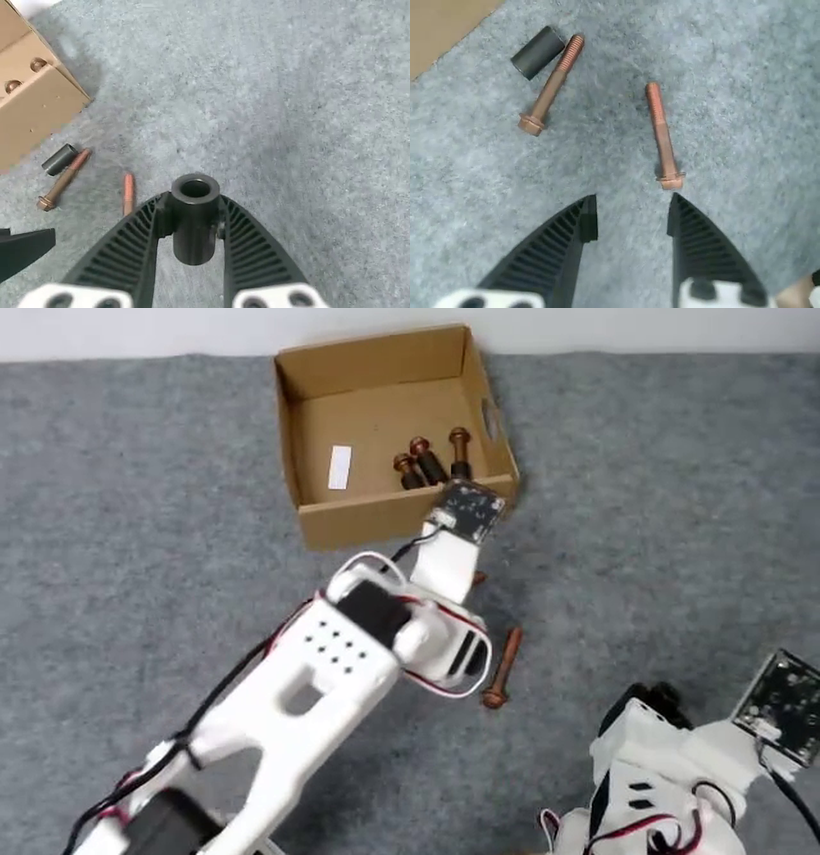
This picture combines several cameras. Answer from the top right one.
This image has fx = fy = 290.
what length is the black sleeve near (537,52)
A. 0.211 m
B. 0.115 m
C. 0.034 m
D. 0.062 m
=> C
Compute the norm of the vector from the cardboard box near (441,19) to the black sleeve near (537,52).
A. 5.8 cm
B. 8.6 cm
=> A
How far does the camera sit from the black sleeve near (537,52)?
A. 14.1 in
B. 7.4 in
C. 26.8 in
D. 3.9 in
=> B
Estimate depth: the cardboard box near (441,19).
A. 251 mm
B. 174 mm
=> B
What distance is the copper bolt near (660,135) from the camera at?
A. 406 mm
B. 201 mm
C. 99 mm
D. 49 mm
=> B
